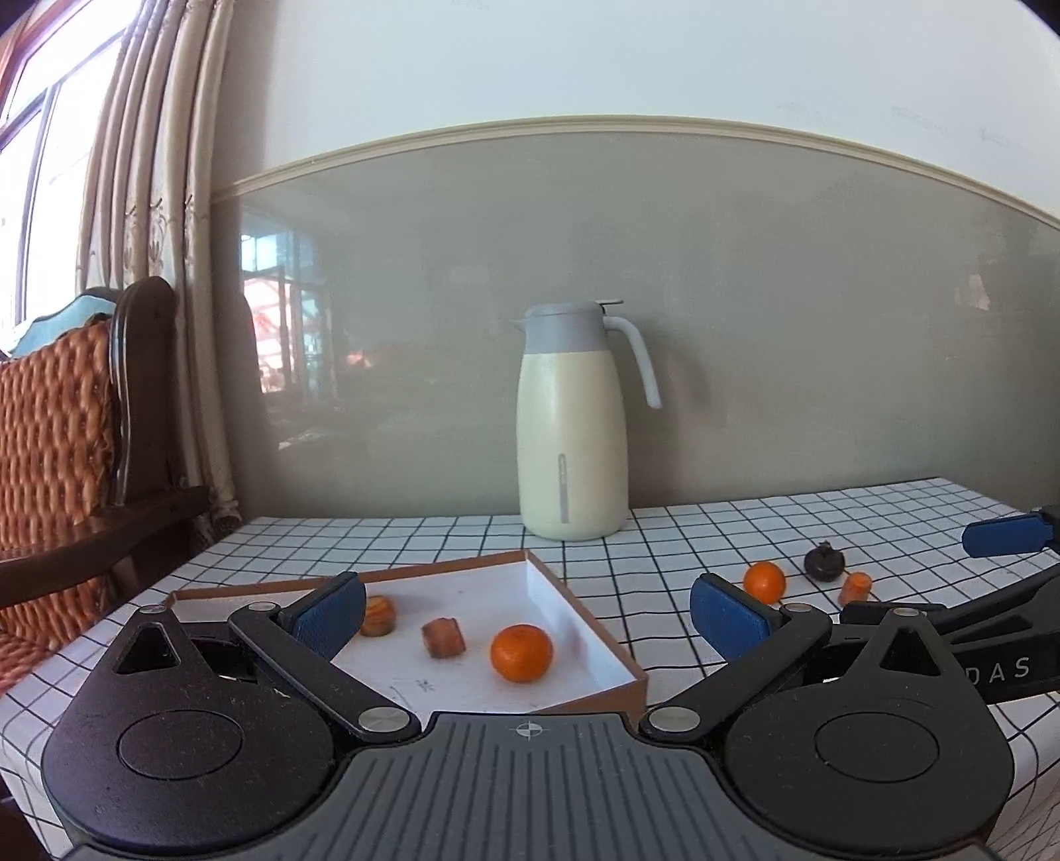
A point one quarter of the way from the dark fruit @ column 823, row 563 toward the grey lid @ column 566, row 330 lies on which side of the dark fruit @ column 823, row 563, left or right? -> Left
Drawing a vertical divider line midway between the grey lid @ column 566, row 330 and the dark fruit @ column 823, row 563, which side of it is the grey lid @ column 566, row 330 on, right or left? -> Left
